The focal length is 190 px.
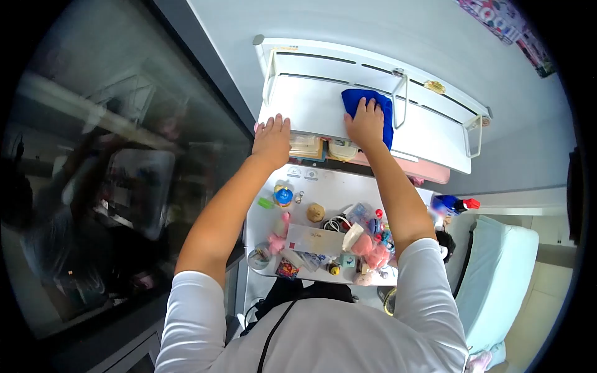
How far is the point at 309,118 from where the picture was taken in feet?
1.730

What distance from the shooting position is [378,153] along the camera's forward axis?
37.6 centimetres

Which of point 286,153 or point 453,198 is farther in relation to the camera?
point 453,198

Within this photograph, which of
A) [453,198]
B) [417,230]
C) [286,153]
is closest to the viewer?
[417,230]

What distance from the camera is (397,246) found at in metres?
0.331

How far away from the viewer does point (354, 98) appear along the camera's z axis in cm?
48.5

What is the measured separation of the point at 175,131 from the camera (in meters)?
0.924

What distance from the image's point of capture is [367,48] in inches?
14.75

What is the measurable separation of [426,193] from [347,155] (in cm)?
42.1

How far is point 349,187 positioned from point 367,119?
1.069 ft

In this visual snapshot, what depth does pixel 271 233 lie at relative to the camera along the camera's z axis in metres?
0.673

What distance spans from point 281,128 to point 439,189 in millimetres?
828

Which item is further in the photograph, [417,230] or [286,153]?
[286,153]

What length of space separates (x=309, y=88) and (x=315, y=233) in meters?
0.472

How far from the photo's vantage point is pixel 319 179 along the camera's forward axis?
2.405ft

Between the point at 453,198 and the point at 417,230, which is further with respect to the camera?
the point at 453,198

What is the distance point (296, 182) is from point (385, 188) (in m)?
0.408

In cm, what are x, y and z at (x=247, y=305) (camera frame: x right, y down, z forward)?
(-34.9, 89.7, 135.0)

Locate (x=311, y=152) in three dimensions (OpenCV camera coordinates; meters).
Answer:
(0.073, -0.149, 0.649)

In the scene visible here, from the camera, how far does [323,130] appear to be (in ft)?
1.728

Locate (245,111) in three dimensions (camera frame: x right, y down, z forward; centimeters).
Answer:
(-23.2, -42.8, 89.0)

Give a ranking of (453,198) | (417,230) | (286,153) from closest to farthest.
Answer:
(417,230), (286,153), (453,198)

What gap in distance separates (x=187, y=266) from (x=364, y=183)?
26.14 inches
